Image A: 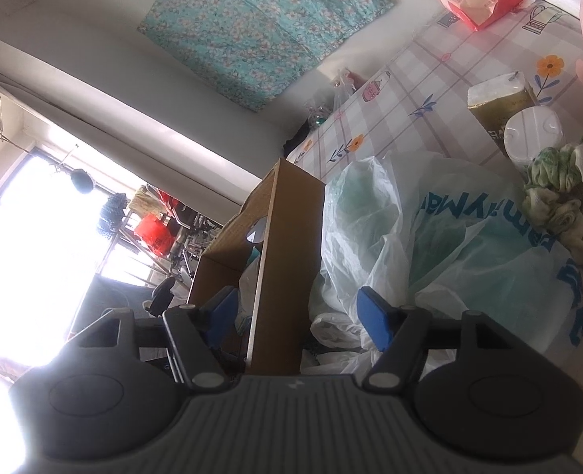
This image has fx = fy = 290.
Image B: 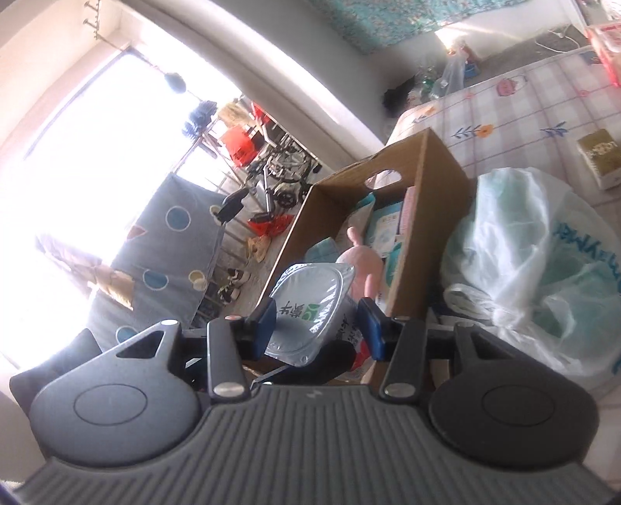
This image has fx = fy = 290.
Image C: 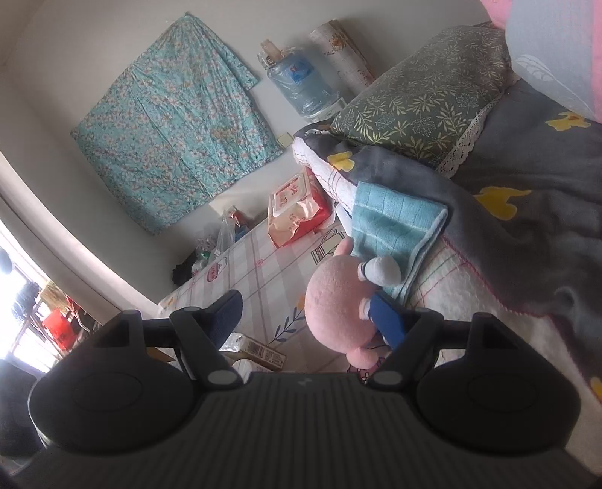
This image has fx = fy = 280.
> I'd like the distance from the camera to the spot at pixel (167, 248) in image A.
approximately 90.9 in
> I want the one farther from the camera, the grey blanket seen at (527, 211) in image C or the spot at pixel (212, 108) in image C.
the spot at pixel (212, 108) in image C
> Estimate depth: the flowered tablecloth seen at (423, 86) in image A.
approximately 15.3 in
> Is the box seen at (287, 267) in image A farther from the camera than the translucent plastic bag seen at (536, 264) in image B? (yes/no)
yes
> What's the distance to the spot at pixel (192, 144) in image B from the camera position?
approximately 101.2 in
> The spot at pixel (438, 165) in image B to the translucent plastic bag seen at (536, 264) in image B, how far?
approximately 9.3 in
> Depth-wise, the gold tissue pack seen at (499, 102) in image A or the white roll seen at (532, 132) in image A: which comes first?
the white roll
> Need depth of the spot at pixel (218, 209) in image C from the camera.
approximately 83.2 in
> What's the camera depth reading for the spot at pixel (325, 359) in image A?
approximately 8.6 in
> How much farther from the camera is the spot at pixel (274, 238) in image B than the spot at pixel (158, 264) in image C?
17.4 in
